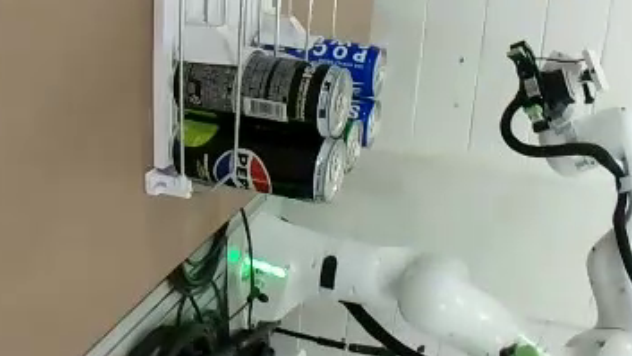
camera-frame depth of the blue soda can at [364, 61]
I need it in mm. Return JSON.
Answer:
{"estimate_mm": 612}
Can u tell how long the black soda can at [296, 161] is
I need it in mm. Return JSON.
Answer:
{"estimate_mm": 132}
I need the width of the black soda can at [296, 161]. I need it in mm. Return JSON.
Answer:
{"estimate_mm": 54}
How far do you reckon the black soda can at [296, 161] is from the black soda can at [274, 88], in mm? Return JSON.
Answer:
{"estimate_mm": 59}
